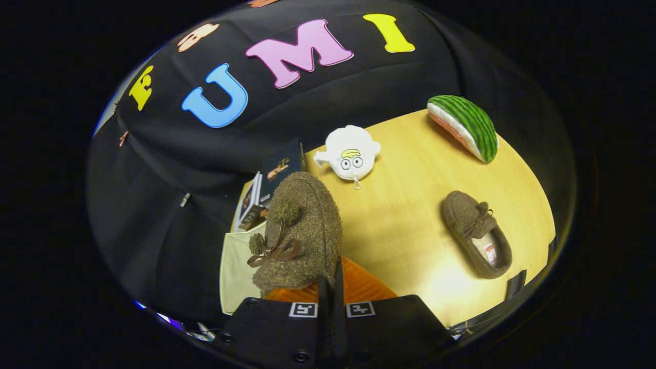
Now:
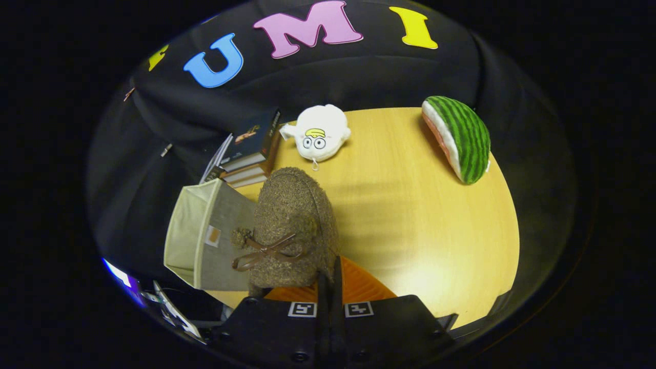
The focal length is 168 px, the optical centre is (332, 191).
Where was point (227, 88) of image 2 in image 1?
[237, 126]
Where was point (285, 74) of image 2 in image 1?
[293, 103]
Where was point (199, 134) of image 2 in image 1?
[216, 179]
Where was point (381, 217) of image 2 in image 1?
[435, 210]
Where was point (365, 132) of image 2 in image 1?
[388, 143]
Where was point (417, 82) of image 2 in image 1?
[412, 87]
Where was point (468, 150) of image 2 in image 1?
[480, 134]
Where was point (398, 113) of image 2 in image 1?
[408, 119]
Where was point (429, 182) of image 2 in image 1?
[460, 171]
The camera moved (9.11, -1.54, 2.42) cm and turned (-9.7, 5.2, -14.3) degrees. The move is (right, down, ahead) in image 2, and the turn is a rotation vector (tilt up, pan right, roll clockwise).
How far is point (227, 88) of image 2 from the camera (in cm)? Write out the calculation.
Same point in image 1: (237, 126)
Lens distortion: too large to triangulate
Depth ≈ 51.8 cm
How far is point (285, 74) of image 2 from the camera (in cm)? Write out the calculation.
Same point in image 1: (293, 103)
Lens distortion: too large to triangulate
Depth ≈ 50.4 cm
